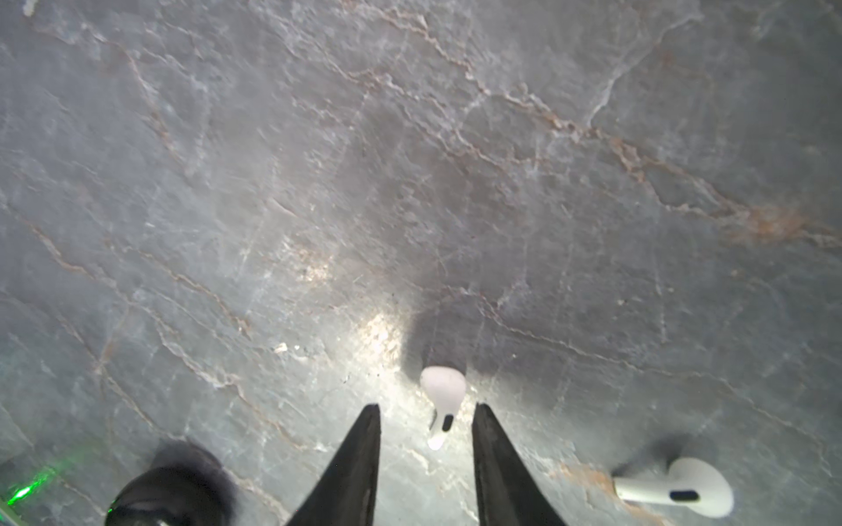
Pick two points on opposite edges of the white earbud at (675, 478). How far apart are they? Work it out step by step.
Physical span: about 1.5 cm
Endpoints: (671, 504), (680, 458)
Span in the image = sqrt((680 - 671)^2 + (504 - 458)^2) = 47 px
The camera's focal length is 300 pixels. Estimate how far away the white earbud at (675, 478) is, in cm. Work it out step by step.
Distance from the camera = focal length * physical span / span in the image = 300 * 1.5 / 47 = 9.6 cm
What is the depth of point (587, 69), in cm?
9.1
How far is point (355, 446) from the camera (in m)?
0.075
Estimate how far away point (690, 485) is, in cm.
9.4
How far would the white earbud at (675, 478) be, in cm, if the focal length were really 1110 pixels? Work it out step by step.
Distance from the camera = focal length * physical span / span in the image = 1110 * 1.5 / 47 = 35.4 cm
